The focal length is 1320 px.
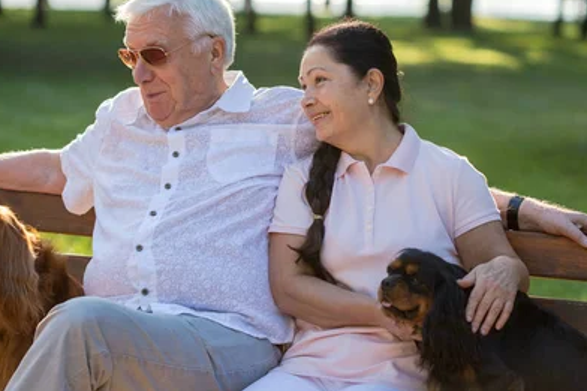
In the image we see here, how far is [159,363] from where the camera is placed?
3968 millimetres

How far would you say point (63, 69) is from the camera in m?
30.2

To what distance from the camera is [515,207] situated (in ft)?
14.6

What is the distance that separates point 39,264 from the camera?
4476mm

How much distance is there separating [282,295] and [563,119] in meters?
19.8

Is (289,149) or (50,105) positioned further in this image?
(50,105)

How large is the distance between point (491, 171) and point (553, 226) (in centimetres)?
1188

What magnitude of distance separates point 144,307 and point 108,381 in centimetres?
47

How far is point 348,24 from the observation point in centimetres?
431

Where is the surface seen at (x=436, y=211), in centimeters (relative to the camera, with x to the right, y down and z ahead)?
(46, 5, 423)

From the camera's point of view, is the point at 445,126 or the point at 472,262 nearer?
the point at 472,262

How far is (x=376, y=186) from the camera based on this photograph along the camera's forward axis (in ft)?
14.0

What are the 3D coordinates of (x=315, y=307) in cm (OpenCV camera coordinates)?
(7, 36, 421)

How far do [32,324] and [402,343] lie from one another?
1.23 metres

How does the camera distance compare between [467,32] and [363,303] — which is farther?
[467,32]

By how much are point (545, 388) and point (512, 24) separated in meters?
52.5

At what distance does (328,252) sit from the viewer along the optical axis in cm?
428

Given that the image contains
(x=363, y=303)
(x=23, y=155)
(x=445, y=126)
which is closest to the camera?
(x=363, y=303)

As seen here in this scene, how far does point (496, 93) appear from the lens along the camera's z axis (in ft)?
91.9

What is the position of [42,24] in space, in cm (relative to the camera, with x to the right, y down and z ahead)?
(-797, -543, 4207)

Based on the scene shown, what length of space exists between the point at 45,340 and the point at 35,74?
2582 centimetres

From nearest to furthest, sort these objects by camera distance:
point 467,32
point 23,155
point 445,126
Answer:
point 23,155 → point 445,126 → point 467,32

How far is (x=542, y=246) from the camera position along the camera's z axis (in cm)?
438
